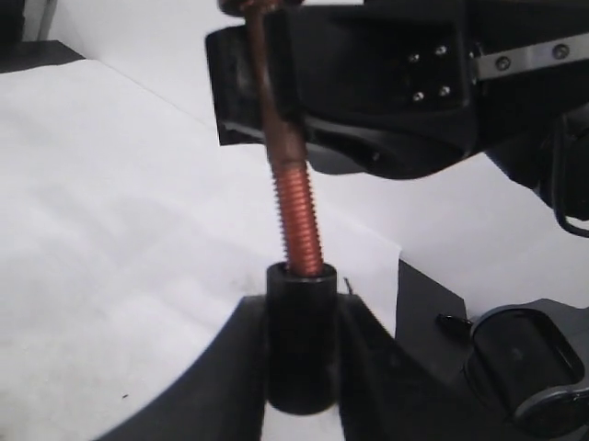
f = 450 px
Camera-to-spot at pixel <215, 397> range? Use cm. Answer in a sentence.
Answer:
From the lens, the spot at pixel <215, 397> is about 7.2 centimetres away.
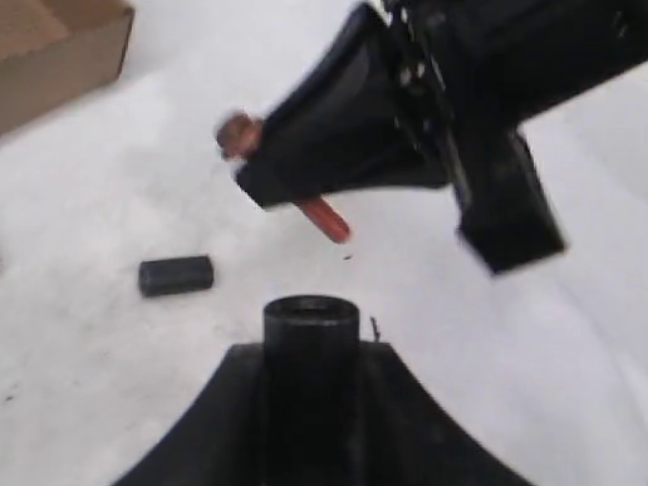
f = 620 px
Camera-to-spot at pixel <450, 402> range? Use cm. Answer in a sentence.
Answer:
From the lens, the spot at pixel <450, 402> is about 34.7 centimetres away.
